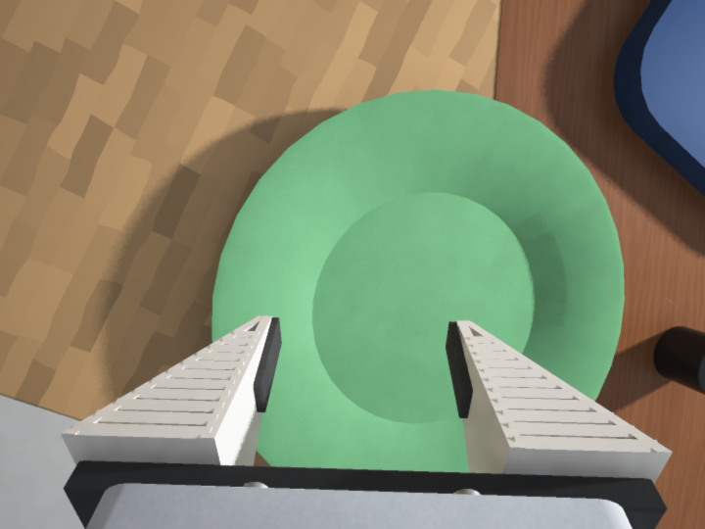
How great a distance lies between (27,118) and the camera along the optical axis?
0.172m

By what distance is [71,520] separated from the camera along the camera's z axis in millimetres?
1090

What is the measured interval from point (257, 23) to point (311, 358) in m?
0.137

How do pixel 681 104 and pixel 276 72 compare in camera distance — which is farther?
pixel 681 104

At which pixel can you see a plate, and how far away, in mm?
(409, 263), 207 mm

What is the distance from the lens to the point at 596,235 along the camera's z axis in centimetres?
21.6

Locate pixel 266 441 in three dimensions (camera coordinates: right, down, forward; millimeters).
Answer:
(-35, 72, 194)

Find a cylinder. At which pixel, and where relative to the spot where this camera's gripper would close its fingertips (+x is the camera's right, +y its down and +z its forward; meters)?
[681, 357], offset (0.159, 0.028, 0.107)

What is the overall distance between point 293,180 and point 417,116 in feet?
0.186

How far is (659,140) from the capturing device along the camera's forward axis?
0.222 metres

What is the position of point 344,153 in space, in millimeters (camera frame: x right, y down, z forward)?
(-3, -44, 186)

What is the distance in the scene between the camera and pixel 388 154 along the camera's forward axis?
7.55 inches

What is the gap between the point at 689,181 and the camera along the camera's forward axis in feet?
0.779

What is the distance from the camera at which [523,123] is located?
0.654 ft

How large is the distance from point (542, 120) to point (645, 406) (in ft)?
0.530

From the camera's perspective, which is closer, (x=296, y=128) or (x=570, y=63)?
(x=296, y=128)

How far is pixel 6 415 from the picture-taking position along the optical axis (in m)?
1.030

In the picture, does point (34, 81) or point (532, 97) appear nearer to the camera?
point (34, 81)

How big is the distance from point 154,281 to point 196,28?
0.099 metres
